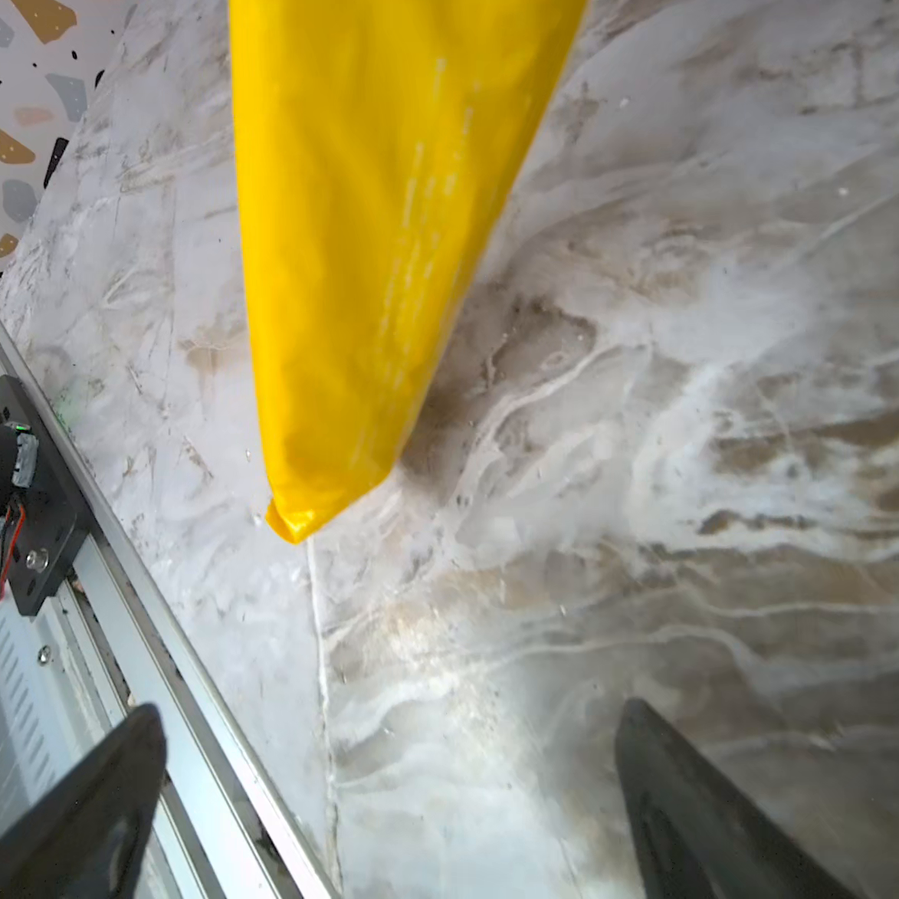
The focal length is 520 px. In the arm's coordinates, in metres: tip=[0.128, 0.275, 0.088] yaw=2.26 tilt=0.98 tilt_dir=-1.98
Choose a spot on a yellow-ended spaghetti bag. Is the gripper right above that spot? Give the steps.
Yellow-ended spaghetti bag: at (395, 83)
Where the gripper would land: (526, 695)
Offset right in the picture ≈ 0.025 m, ignoring height (the point only appears left of the landing spot because of the viewpoint)
Offset up in the picture ≈ 0.100 m
Picture right, in the arm's axes = (cos(yaw), sin(yaw)) = (cos(2.26), sin(2.26)) = (-0.636, 0.772)
Picture up, in the arm's axes = (-sin(yaw), cos(yaw)) = (-0.772, -0.636)
Move = offset right × picture right + offset up × picture up = 0.025 × (-0.636, 0.772) + 0.100 × (-0.772, -0.636) = (-0.093, -0.044) m
New position = tip + move = (0.128, 0.275) + (-0.093, -0.044) = (0.035, 0.231) m
Distance to move = √((-0.093)² + (-0.044)²) = 0.103 m
Lined up (within 0.02 m)? 0.103 ≥ 0.02, so no
